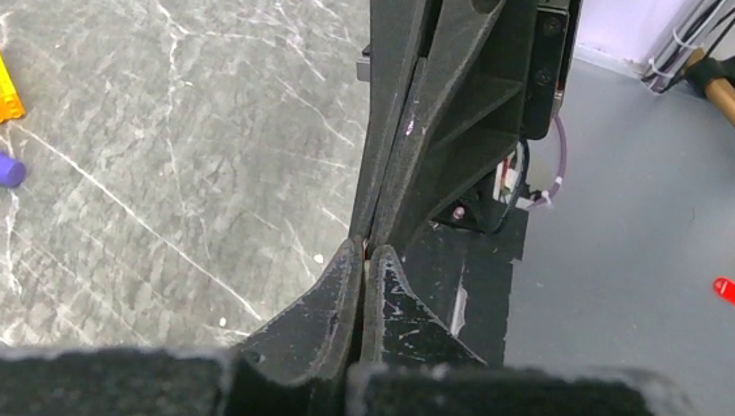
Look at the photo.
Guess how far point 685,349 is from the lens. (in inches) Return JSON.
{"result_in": 22.1}
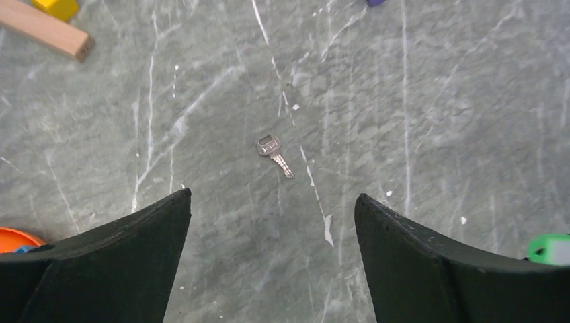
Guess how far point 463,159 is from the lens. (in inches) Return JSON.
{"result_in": 14.4}
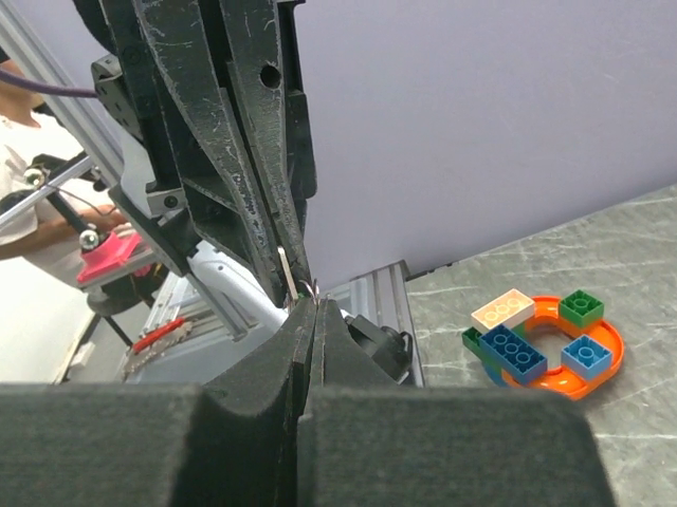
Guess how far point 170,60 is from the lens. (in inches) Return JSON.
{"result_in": 6.2}
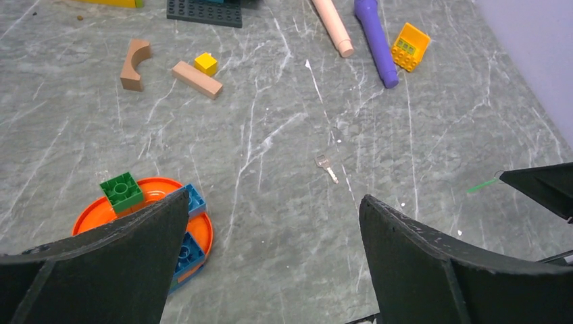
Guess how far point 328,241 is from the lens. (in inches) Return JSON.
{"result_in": 15.7}
